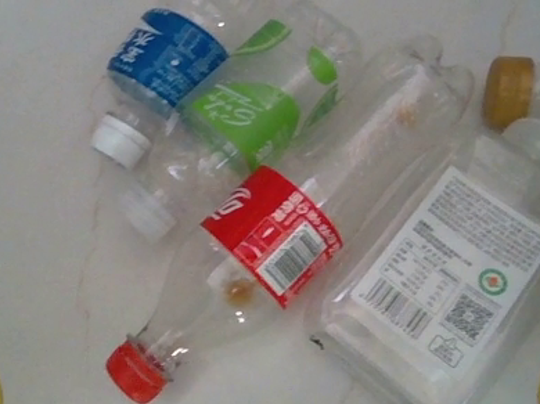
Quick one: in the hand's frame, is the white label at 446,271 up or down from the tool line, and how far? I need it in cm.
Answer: down: 8.0 centimeters
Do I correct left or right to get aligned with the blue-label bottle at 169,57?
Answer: left
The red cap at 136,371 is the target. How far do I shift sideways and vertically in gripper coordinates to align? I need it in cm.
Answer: left: 6.1 centimeters, then down: 12.4 centimeters
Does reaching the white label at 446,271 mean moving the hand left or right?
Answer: right
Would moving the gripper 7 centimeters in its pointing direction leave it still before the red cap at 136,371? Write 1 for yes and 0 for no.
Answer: 1
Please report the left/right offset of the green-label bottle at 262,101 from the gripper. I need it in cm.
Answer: left: 0.2 centimeters
